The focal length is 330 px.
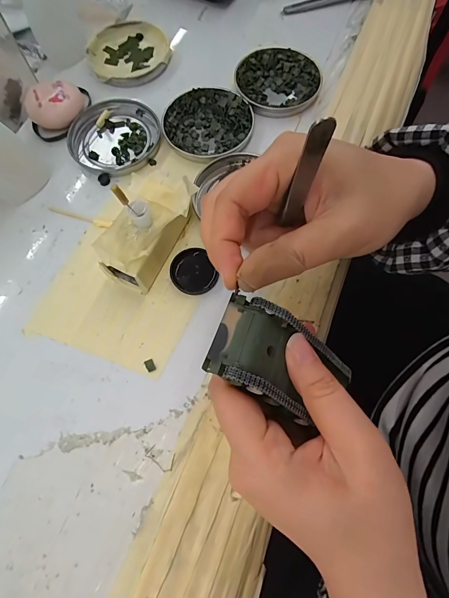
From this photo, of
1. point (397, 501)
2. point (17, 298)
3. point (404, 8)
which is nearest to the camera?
point (397, 501)

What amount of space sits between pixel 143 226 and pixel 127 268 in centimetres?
3.1

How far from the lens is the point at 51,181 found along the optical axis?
0.926 ft

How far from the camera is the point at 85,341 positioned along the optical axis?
23.6 centimetres

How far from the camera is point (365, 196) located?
15.9cm

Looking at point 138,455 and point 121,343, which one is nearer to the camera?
point 138,455

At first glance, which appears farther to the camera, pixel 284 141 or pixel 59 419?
pixel 59 419

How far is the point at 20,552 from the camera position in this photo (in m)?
0.20

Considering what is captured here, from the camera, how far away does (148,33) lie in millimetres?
333

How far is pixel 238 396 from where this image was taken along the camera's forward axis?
0.15m

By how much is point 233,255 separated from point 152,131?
0.659 ft

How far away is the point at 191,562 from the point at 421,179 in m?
0.24

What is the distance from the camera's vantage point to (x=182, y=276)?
0.25 m

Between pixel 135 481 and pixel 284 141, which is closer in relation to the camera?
pixel 284 141

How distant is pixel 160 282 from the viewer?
9.83 inches

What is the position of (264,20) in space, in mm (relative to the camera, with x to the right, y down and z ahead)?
(42, -294, 344)

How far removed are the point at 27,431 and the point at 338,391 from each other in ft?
0.66

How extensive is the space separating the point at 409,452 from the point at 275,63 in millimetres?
365

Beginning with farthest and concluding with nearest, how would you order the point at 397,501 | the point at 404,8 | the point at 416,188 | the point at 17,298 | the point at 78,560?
1. the point at 404,8
2. the point at 17,298
3. the point at 78,560
4. the point at 416,188
5. the point at 397,501

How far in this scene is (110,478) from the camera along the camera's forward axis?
20.8 cm

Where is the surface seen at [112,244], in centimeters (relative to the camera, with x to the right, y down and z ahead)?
(-7.4, -3.6, 21.9)

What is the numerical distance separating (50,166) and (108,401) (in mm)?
210

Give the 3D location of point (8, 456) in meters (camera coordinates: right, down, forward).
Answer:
(-0.141, 0.103, 0.216)
